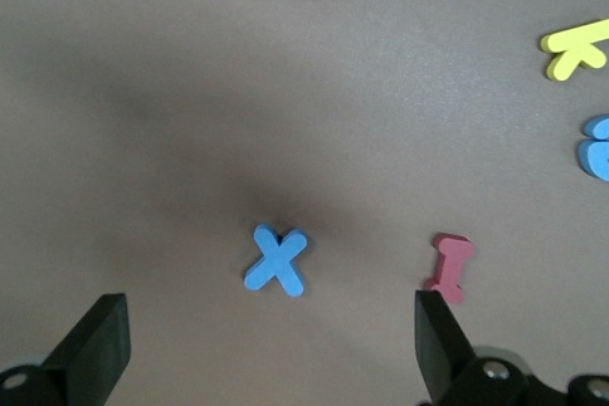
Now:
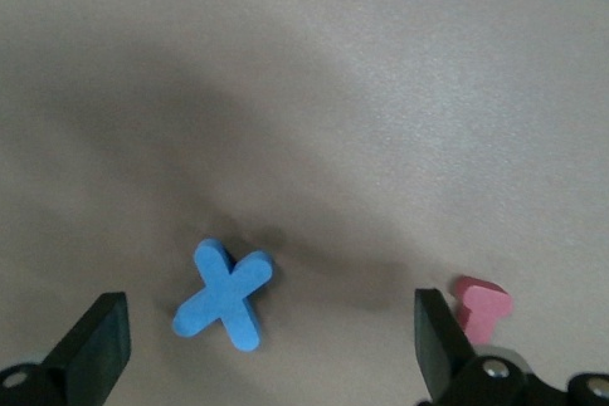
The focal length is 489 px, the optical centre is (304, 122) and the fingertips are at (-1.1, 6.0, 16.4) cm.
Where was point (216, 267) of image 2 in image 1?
[269, 242]
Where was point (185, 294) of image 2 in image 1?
[251, 262]
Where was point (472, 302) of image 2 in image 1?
[446, 249]
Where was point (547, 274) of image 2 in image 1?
[499, 226]
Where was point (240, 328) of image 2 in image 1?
[290, 282]
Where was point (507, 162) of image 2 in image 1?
[462, 151]
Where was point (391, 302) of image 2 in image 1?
[392, 255]
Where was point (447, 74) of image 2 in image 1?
[413, 95]
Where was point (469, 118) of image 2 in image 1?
[432, 123]
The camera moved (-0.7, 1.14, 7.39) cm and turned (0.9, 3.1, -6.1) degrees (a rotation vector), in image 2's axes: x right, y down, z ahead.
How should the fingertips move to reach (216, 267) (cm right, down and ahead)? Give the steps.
In image 1: (269, 242)
Lens distortion: small
Corrected for the turn = (269, 242) rotated by (-0.9, -3.1, 6.1) degrees = (229, 245)
Parallax in y = 245 - 267 = -22 px
Pixels from centre = 245 - 122 = 123 px
Depth = (focal length × move down - pixels from centre × move ahead) / parallax = (489 × 1.14 - 123 × 7.39) / (-22) = (557.46 - 908.97) / (-22) = -351.51 / (-22) = 16.0 cm
Right of the camera = (x - centre x) × depth / focal length = (216 - 304) × 16.0 / 489 = -2.9 cm
Down from the camera = (y - centre y) × depth / focal length = (267 - 122) × 16.0 / 489 = 4.7 cm
From the fingertips = (right, down, depth) - fingertips = (-2.9, 4.7, 16.0) - (-1.1, 6.0, 16.4) = (-1.8, -1.3, -0.4) cm
Is that point where the fingertips would close? maybe
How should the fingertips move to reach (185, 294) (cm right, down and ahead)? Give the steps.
In image 1: (251, 262)
Lens distortion: small
Corrected for the turn = (251, 262) rotated by (-0.9, -3.1, 6.1) degrees = (209, 264)
Parallax in y = 264 - 294 = -30 px
Pixels from centre = 264 - 122 = 142 px
Depth = (focal length × move down - pixels from centre × move ahead) / parallax = (489 × 1.14 - 142 × 7.39) / (-30) = (557.46 - 1049.38) / (-30) = -491.92 / (-30) = 16.4 cm
Right of the camera = (x - centre x) × depth / focal length = (185 - 304) × 16.4 / 489 = -4.0 cm
Down from the camera = (y - centre y) × depth / focal length = (294 - 122) × 16.4 / 489 = 5.8 cm
From the fingertips = (right, down, depth) - fingertips = (-4.0, 5.8, 16.4) - (-1.1, 6.0, 16.4) = (-2.9, -0.2, 0.0) cm
Is that point where the fingertips would close? maybe
